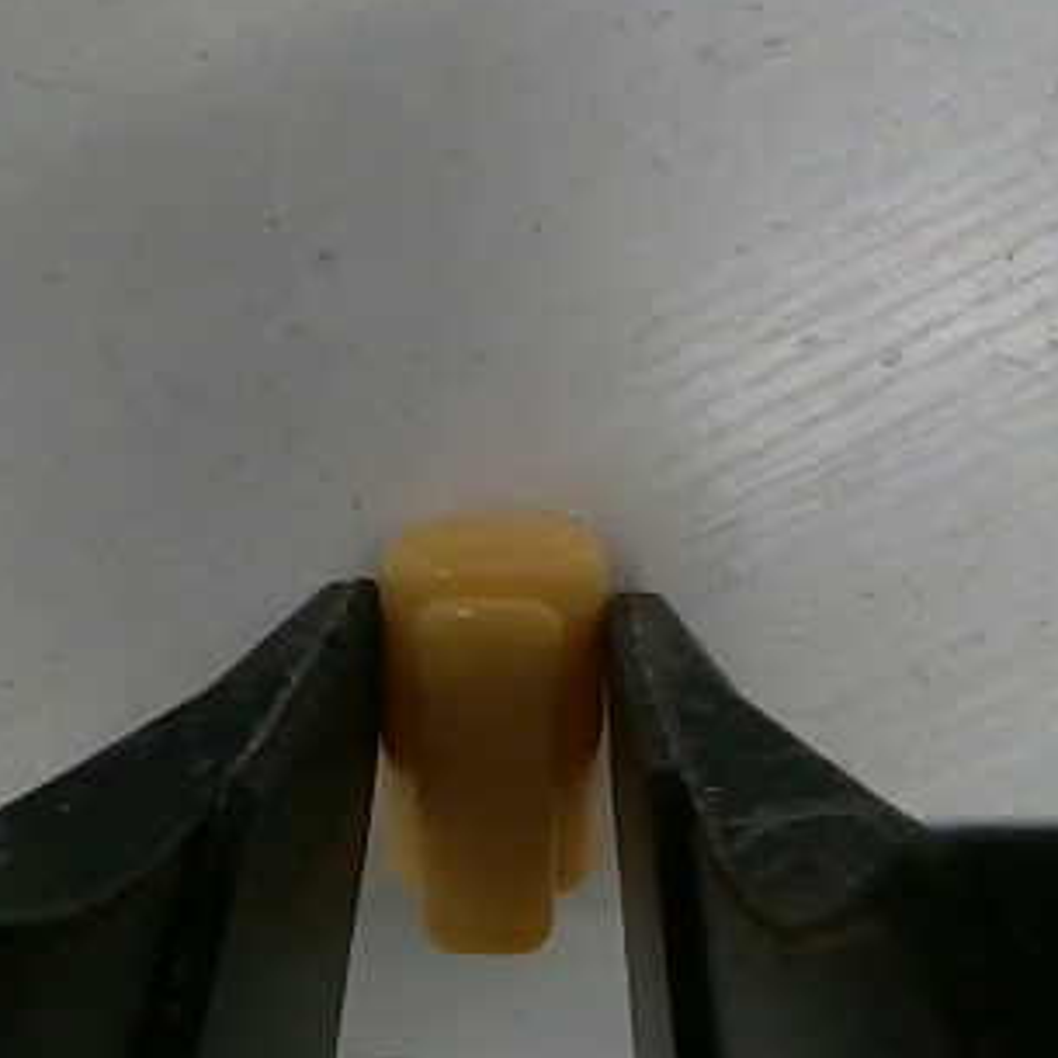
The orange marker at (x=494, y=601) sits 13.5 centimeters from the camera.
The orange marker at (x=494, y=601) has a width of 2.2 centimeters.
